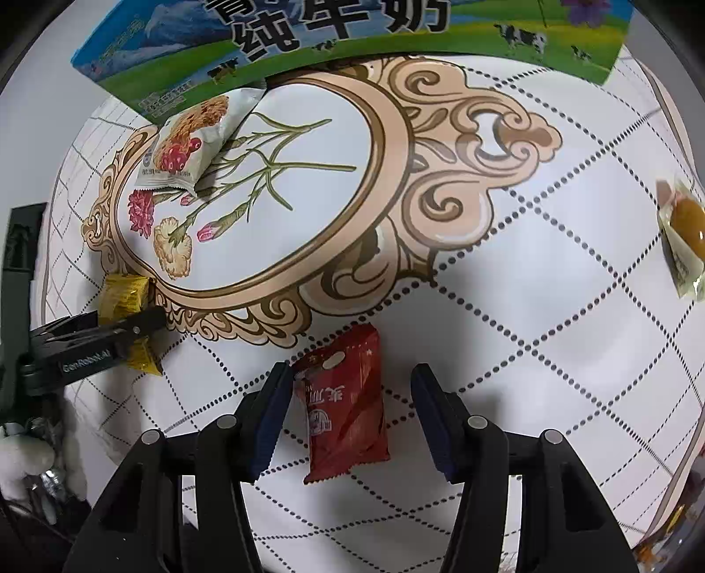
Q1. Is the camera closer to the surface at (x=480, y=373) than to the surface at (x=244, y=117)?
(A) Yes
(B) No
A1. A

Q2. For this image, determine the depth of the surface at (x=283, y=320).
(A) 341 millimeters
(B) 219 millimeters
(C) 531 millimeters
(D) 140 millimeters
A2. D

Q3. what's the real distance the surface at (x=283, y=320) to the surface at (x=403, y=314)
(A) 88 millimeters
(B) 62 millimeters
(C) 177 millimeters
(D) 125 millimeters
A3. B

Q4. What depth does the camera see the surface at (x=403, y=314) at?
(A) 51 millimeters
(B) 33 millimeters
(C) 123 millimeters
(D) 79 millimeters
A4. C

Q5. Judging from the image, how far is the surface at (x=511, y=410) from the surface at (x=492, y=116)?
(A) 310 millimeters
(B) 150 millimeters
(C) 644 millimeters
A5. B

